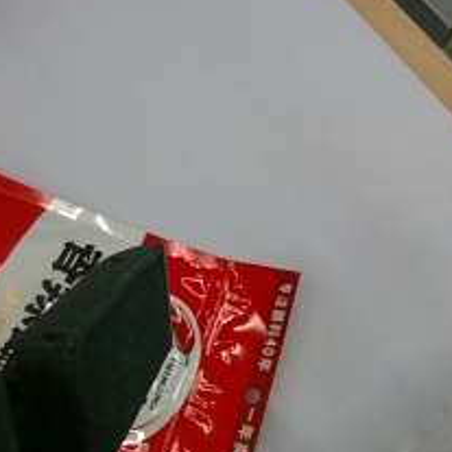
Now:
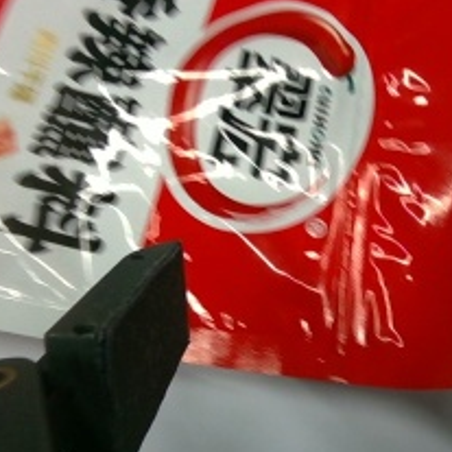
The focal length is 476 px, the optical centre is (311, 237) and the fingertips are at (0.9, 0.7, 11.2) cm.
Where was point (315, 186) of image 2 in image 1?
[150, 423]
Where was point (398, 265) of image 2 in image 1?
out of view
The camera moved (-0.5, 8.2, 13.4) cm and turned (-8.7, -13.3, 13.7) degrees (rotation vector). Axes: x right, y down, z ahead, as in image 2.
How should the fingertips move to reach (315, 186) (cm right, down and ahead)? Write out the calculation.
Same point in image 1: (150, 423)
Lens distortion: small
With the camera's turn undone = (150, 423) rotated by (8.7, 13.3, -13.7) degrees = (306, 356)
Parallax in y = 356 - 186 = 170 px
Pixels from centre = 356 - 237 = 119 px
Depth = (focal length * move down - pixels from centre * move ahead) / parallax = (476 * 8.2 - 119 * 13.4) / 170 = (3903.2 - 1594.6) / 170 = 2308.6 / 170 = 13.6 cm
Right of the camera = (x - centre x) * depth / focal length = (315 - 311) * 13.6 / 476 = 0.1 cm
Down from the camera = (y - centre y) * depth / focal length = (186 - 237) * 13.6 / 476 = -1.5 cm
Offset = (right, down, depth) - fingertips = (0.1, -1.5, 13.6) - (0.9, 0.7, 11.2) = (-0.8, -2.2, 2.4) cm
Between the fingers? no
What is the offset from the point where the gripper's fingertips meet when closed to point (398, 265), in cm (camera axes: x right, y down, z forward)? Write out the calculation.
Same point in image 1: out of view, so can't triangulate
Depth: about 11.9 cm
Right of the camera = (x - centre x) * depth / focal length = (398 - 311) * 11.9 / 476 = 2.2 cm
Down from the camera = (y - centre y) * depth / focal length = (265 - 237) * 11.9 / 476 = 0.7 cm
Offset = (right, down, depth) - fingertips = (2.2, 0.7, 11.9) - (0.9, 0.7, 11.2) = (1.3, 0.0, 0.7) cm
Between the fingers? maybe
